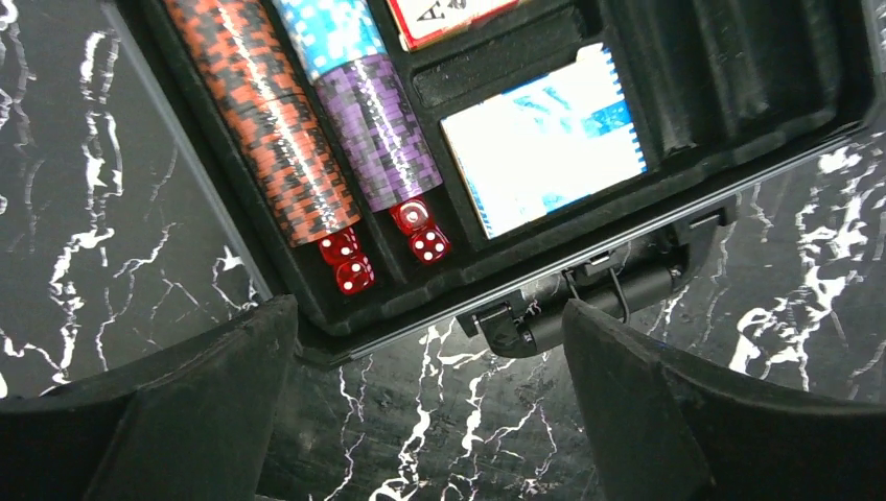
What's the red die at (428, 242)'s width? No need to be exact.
~0.02 meters
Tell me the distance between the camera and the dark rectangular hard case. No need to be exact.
~0.25 meters
